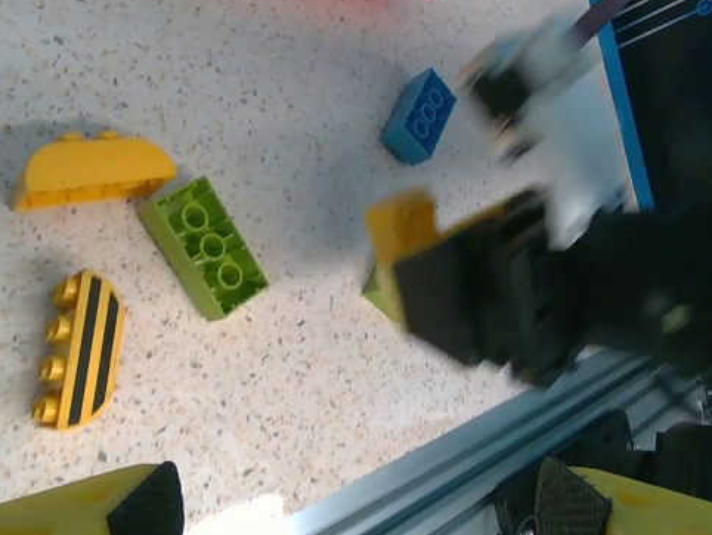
If a robot misplaced the green brick @ (x=186, y=222) onto the blue brick @ (x=414, y=129)'s location, which direction in the image fixes it, left or right?
Answer: left
To slide the green brick @ (x=186, y=222) away from the centre of the photo, which side of it should you push on, right or left?
Answer: right
